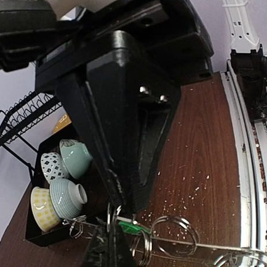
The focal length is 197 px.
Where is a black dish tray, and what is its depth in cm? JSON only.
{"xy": [31, 238], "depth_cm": 39.9}
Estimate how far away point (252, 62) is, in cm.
31.9
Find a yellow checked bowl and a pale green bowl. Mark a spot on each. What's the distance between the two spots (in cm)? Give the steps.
Yellow checked bowl: pixel (45, 208), depth ≈ 41.5 cm
Pale green bowl: pixel (75, 157), depth ≈ 50.1 cm
Difference in the image plane ≈ 12.6 cm
Depth difference = 50.1 − 41.5 = 8.6 cm
Straight-line distance = √(difference in the image plane² + depth difference²) = √(12.6² + 8.6²) = 15.3 cm
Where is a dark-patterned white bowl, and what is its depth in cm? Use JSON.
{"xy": [52, 164], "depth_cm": 51.3}
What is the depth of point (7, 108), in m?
0.700
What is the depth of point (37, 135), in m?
0.797
